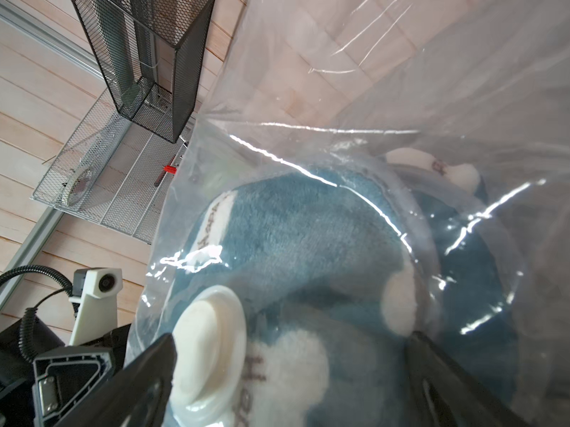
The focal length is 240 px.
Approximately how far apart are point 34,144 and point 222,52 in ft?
1.792

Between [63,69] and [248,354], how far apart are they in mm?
912

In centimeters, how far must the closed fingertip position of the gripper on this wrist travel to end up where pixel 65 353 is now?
26.6

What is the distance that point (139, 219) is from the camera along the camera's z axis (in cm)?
63.9

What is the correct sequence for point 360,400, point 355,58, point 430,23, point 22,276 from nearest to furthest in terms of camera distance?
point 360,400, point 430,23, point 355,58, point 22,276

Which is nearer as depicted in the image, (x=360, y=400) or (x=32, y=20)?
(x=360, y=400)

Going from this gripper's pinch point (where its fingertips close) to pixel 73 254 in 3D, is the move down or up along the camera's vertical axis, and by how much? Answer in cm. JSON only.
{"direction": "down", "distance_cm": 4.7}

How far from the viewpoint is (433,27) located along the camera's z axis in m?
0.293

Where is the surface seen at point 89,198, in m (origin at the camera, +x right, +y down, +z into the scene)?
(-0.476, -0.035, 0.605)

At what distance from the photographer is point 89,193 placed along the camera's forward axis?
60.5 cm

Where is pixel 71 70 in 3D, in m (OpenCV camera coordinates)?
(-0.580, -0.365, 0.670)

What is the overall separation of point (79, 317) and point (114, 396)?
0.283 metres

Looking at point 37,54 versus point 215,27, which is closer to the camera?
point 215,27

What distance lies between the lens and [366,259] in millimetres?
102

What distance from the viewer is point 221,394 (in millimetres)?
96

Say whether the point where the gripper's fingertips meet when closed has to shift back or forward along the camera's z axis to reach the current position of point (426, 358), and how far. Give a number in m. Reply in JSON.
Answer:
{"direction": "back", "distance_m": 0.019}

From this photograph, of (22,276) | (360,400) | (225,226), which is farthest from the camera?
(22,276)

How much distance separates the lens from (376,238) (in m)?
0.104

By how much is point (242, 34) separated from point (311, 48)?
0.131 m

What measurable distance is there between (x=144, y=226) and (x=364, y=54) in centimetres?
62.1

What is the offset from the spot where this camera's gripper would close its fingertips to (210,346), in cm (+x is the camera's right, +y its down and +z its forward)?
(-3.5, 0.1, 0.5)

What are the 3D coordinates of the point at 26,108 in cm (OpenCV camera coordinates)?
(-65.5, -25.0, 63.1)

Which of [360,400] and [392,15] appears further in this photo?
[392,15]

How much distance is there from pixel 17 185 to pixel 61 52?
34.3 cm

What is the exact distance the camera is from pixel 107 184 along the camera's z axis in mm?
622

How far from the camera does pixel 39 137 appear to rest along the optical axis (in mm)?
635

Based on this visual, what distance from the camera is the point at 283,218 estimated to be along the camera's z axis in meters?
0.120
